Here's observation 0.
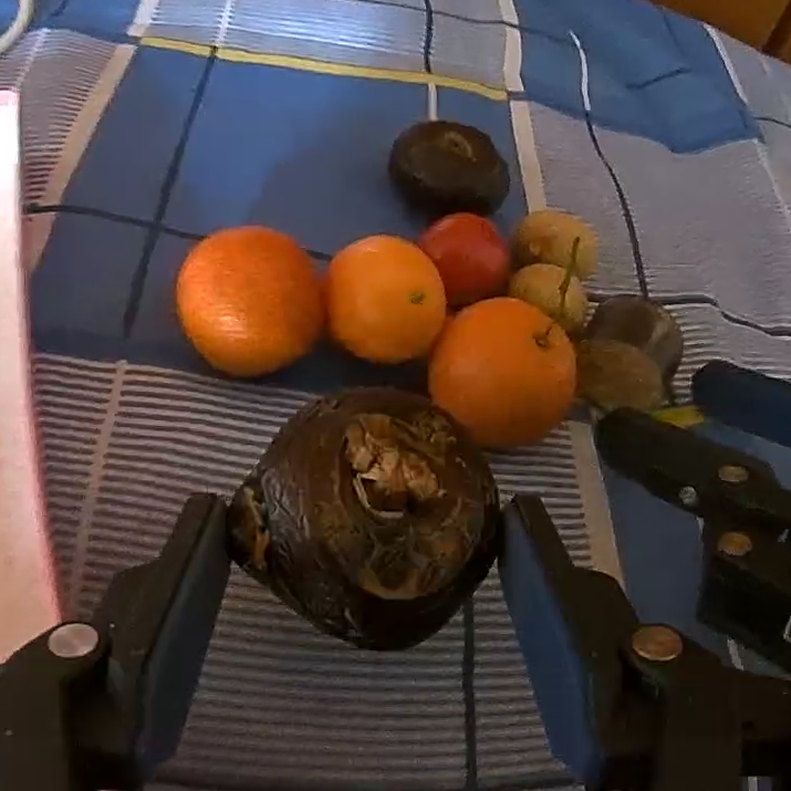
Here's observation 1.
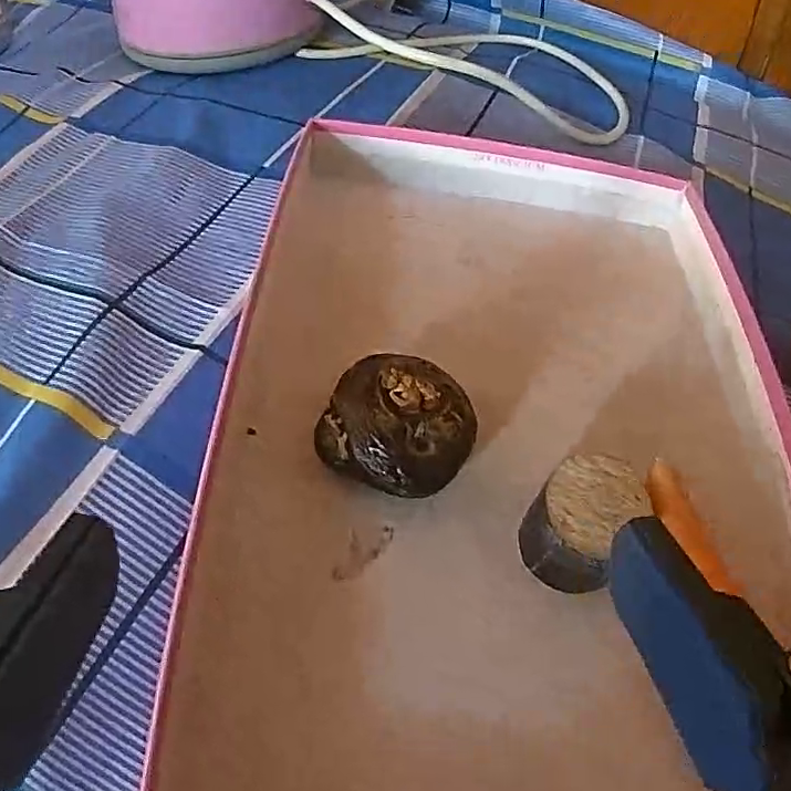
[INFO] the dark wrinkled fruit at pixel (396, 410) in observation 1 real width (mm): 46
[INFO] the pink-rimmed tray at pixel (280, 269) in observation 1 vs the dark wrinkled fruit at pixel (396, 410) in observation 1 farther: pink-rimmed tray
